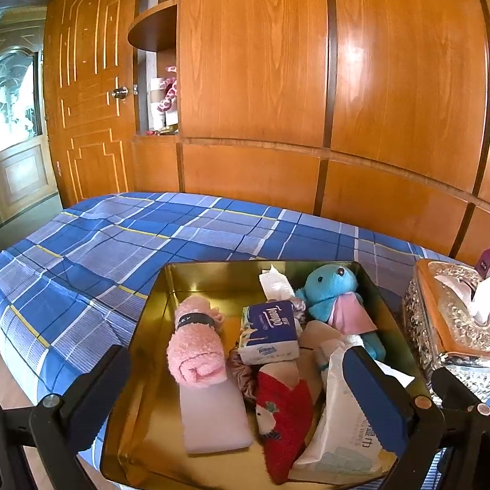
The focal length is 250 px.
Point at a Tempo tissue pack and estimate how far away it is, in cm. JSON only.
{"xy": [272, 332], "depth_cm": 22.0}
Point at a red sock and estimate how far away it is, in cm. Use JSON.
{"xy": [286, 421], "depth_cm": 17.8}
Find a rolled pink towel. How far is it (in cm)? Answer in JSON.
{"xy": [195, 347], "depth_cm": 20.7}
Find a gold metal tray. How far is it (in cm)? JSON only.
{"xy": [156, 335], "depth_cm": 29.1}
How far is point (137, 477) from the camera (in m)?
0.16
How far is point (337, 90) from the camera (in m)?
0.40
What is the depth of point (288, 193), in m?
0.59
